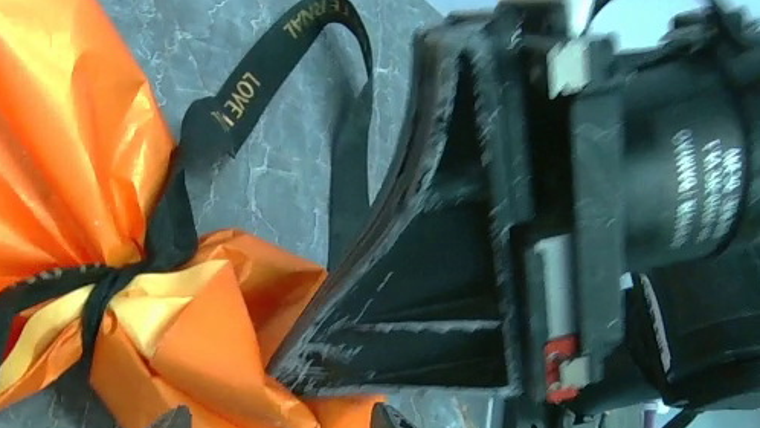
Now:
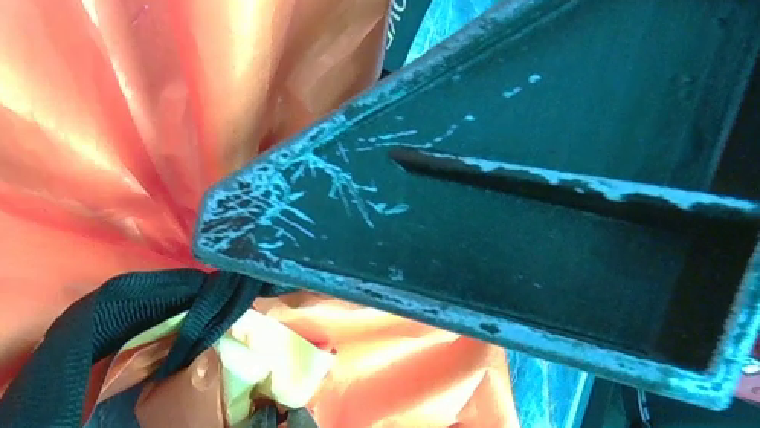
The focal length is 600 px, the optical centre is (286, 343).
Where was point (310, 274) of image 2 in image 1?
moved
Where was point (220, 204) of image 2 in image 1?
moved
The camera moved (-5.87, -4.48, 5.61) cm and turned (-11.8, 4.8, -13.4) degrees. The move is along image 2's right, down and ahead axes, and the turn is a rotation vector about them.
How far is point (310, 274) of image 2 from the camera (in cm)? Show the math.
Match in image 1: it moved, so can't triangulate
Estimated depth ≈ 9.3 cm
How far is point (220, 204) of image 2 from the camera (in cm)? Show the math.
Match in image 1: it moved, so can't triangulate
Estimated depth ≈ 9.7 cm
